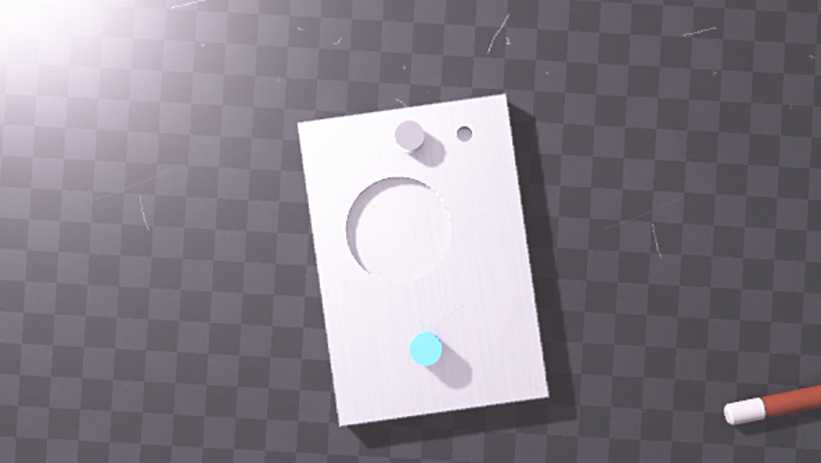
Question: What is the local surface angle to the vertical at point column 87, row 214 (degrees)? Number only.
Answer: 90

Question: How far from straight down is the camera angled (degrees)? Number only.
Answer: 4

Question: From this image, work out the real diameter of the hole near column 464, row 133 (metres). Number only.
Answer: 0.006

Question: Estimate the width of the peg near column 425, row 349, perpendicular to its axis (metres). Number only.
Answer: 0.011

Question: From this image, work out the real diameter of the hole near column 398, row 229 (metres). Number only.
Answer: 0.037

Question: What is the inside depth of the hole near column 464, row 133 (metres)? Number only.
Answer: 0.006

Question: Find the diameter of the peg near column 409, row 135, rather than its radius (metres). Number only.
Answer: 0.010

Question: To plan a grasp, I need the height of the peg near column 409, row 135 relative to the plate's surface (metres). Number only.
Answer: 0.008

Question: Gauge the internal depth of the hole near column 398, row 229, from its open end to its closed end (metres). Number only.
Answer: 0.004

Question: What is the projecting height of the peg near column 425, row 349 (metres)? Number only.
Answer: 0.011

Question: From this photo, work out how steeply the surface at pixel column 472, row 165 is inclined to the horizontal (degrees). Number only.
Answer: 0

